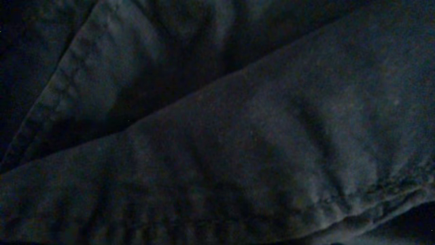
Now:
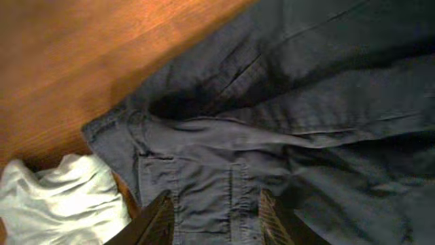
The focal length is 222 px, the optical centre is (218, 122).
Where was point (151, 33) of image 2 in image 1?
out of view
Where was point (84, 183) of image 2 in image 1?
out of view
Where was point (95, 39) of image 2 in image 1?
out of view
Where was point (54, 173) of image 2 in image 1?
out of view
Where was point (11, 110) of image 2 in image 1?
out of view
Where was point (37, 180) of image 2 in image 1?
out of view
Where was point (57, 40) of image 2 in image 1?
out of view
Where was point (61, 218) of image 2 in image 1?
out of view
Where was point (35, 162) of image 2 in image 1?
out of view
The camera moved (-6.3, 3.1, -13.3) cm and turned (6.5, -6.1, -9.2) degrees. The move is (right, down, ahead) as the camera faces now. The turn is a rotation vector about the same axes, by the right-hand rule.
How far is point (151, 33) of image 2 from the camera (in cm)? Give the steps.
Same point in image 1: out of view, so can't triangulate
Depth ≈ 24.3 cm
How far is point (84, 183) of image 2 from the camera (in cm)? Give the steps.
Same point in image 1: out of view, so can't triangulate
Depth ≈ 25.5 cm
